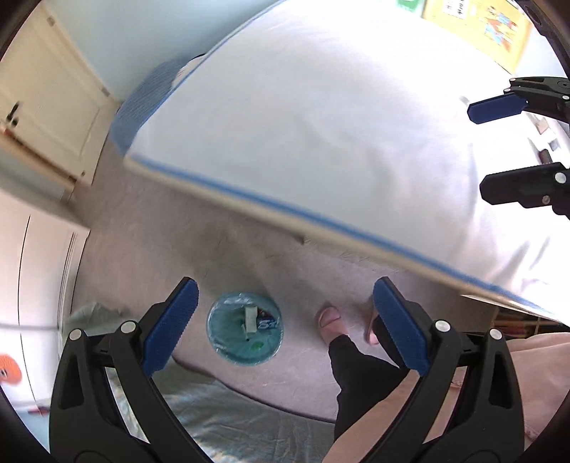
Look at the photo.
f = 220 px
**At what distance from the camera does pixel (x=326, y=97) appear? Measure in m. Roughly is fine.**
0.21 meters

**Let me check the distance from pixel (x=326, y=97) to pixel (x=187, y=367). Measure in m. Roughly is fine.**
1.10 meters

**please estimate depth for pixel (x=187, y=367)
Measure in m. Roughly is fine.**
0.78 meters

